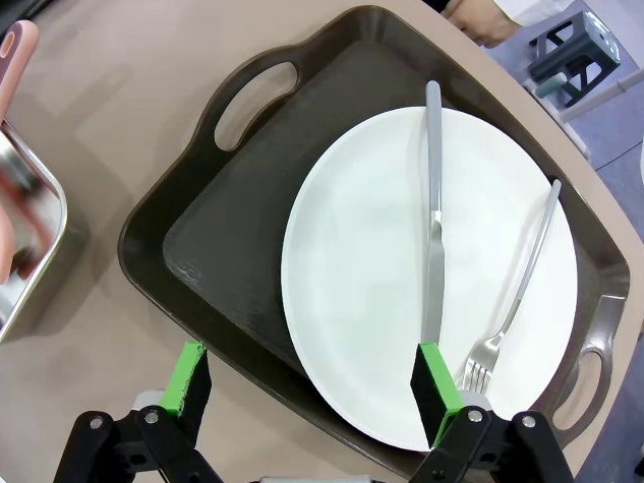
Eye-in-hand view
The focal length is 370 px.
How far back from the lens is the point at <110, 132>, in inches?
9.1

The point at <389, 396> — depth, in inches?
9.0

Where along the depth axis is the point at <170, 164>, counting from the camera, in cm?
23.8

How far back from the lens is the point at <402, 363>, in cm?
23.9

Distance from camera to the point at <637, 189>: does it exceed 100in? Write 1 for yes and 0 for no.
0

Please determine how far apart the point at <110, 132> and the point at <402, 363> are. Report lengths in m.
0.266

